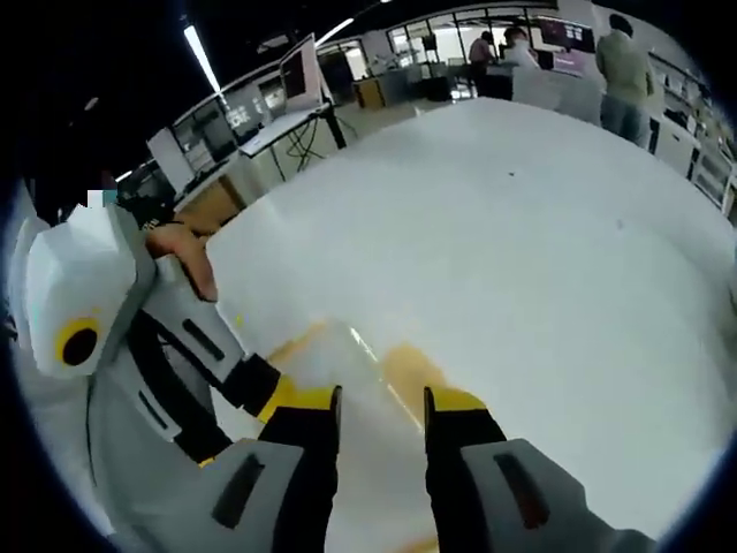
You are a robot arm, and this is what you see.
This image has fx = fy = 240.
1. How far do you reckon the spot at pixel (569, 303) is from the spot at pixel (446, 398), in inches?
approx 8.0 in
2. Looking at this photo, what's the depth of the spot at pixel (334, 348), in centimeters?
25.1 cm from the camera.
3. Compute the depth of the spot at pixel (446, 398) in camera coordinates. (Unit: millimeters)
Depth: 93 mm.
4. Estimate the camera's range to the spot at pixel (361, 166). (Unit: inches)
That's 20.8 in.
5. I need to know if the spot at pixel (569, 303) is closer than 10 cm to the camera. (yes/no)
No
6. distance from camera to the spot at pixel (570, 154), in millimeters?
It's 360 mm away.
